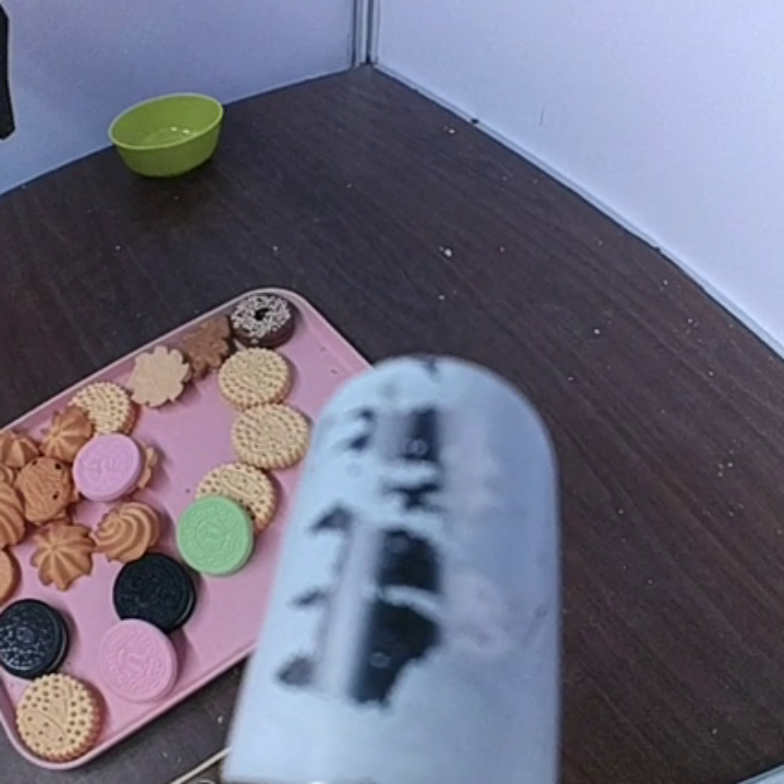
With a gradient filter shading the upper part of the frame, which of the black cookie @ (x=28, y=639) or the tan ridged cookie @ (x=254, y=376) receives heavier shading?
the tan ridged cookie
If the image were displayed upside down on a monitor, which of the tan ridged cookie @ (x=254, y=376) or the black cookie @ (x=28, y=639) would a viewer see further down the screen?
the tan ridged cookie
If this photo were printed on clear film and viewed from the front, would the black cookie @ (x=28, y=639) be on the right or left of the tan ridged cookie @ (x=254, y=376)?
left
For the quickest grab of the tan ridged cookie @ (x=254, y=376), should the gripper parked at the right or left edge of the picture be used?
left
